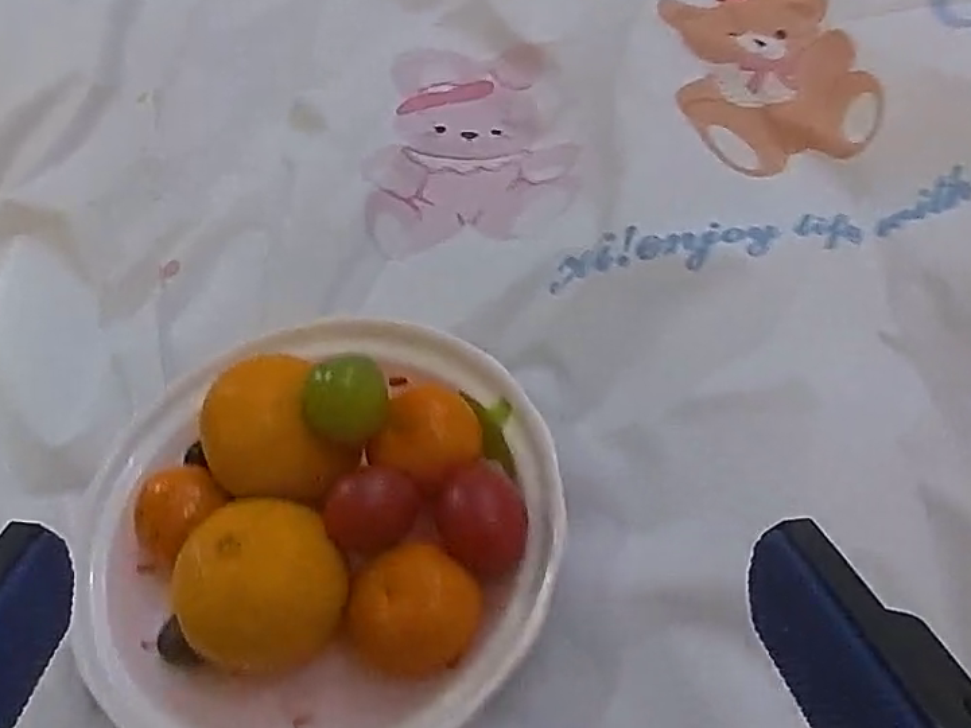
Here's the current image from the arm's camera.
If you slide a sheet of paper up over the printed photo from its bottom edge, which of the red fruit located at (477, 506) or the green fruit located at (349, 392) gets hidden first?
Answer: The red fruit
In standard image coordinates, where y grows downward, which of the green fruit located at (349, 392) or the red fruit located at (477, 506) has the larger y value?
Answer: The red fruit
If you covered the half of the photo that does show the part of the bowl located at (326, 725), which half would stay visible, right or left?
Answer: Right
